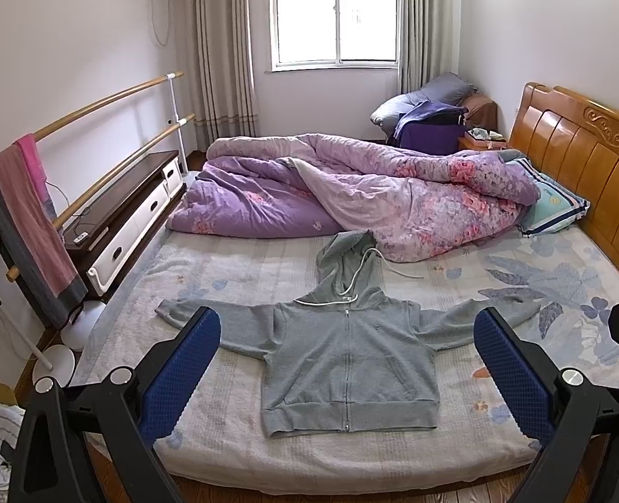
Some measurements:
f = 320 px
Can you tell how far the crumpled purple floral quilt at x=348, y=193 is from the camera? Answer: 127 cm
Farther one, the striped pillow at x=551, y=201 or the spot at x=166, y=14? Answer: the spot at x=166, y=14
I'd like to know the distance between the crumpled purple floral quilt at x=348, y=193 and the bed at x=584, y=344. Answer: 107 cm
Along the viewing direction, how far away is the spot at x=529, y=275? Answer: 101 cm
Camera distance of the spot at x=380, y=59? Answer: 308 cm
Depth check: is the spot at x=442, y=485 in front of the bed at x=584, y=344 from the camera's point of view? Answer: yes
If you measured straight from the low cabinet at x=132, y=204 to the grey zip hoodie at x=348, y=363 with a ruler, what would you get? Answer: 190 cm
